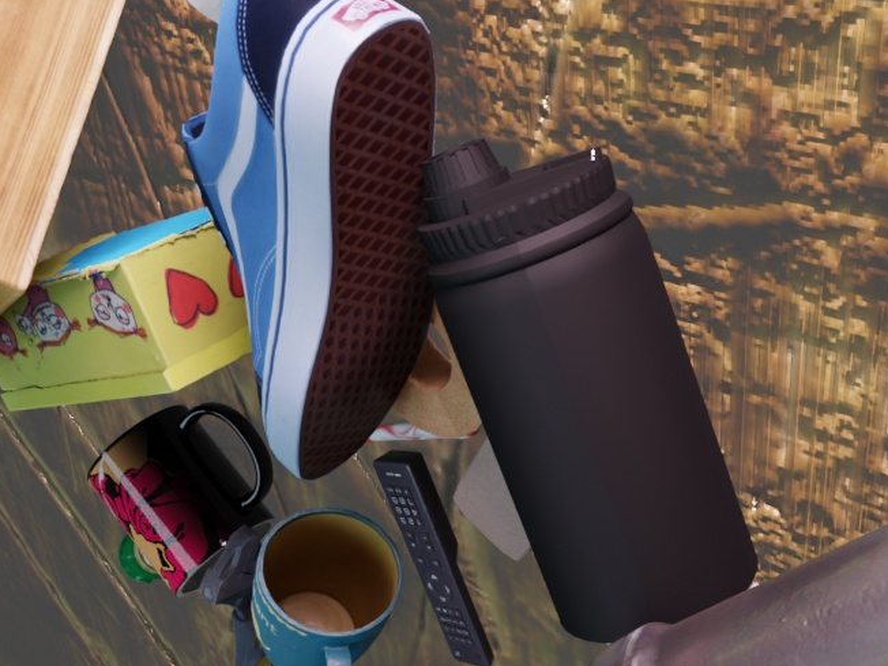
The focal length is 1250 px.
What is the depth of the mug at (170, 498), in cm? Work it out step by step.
Edge pixels: (124, 572), (264, 441)
Real size parallel to the image plane ≈ 12.5 cm
Apparent size = √((264 − 124)² + (572 − 441)²) = 192 px
Depth = focal length × real size / apparent size = 1250 × 12.5 / 192 = 81.4 cm
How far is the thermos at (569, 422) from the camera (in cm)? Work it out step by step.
Edge pixels: (483, 140), (648, 623)
Real size parallel to the image plane ≈ 20.4 cm
Apparent size = √((648 − 483)² + (623 − 140)²) = 510 px
Depth = focal length × real size / apparent size = 1250 × 20.4 / 510 = 50.0 cm
